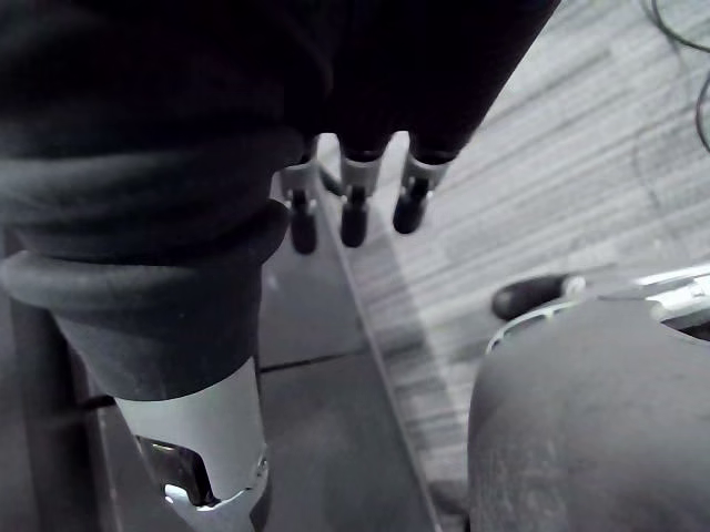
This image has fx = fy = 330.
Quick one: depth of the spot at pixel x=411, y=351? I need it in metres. Looks like 0.618 m.
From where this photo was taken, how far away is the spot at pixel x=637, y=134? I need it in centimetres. Its depth is about 45.5 cm.
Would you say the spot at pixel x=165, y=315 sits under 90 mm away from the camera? yes
